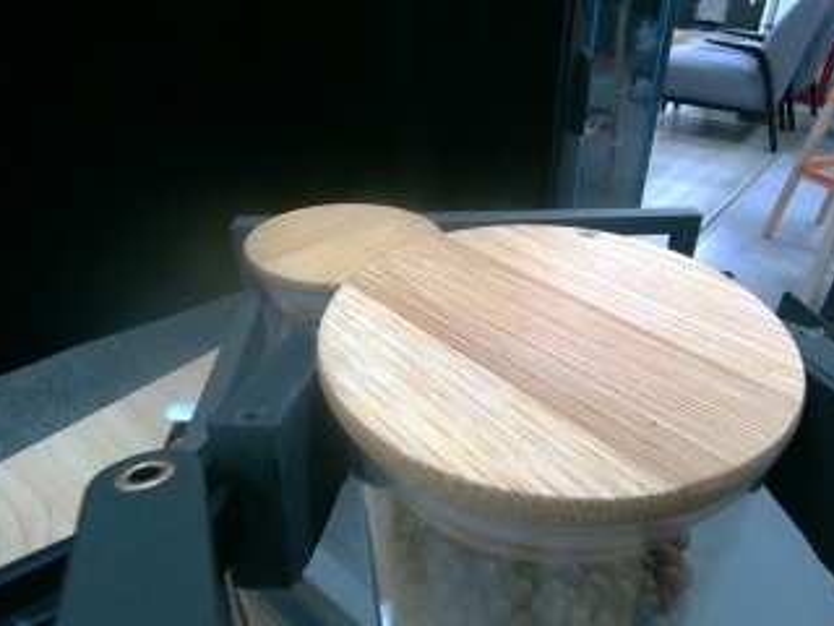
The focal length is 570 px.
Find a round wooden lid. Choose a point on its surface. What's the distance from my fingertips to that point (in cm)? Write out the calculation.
Where the fingertips would meet: pixel (544, 347), depth: about 11.2 cm
Round wooden lid: pixel (564, 374), depth: about 7.2 cm
Ahead = object depth - fingertip depth = 7.2 - 11.2 = -4.0 cm
Right of the fingertips: about -0.1 cm
Down from the fingertips: about 0.1 cm
Straight-line distance = sqrt(ahead^2 + right^2 + down^2) = sqrt((-4.0)^2 + (-0.1)^2 + 0.1^2) = 4.0 cm
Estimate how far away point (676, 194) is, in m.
2.71
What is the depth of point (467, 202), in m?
1.44
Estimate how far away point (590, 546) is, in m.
0.06
